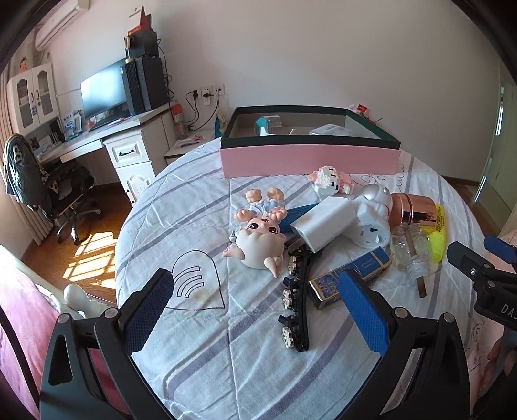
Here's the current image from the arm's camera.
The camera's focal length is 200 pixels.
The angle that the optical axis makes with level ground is 39 degrees.
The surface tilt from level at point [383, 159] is 89 degrees.
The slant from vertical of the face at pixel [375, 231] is 7 degrees.
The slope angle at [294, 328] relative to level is 19 degrees.
